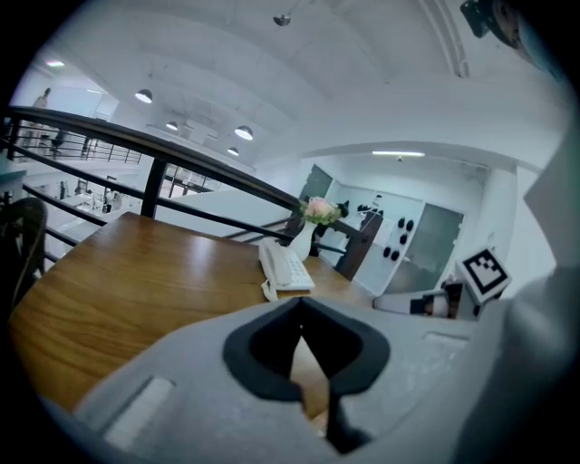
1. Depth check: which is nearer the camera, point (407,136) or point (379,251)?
Point (407,136)
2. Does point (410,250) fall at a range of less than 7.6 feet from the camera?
No
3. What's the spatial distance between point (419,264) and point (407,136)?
About 10.9 feet
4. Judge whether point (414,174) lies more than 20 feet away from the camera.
No
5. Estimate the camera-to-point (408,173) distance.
About 10.0 feet
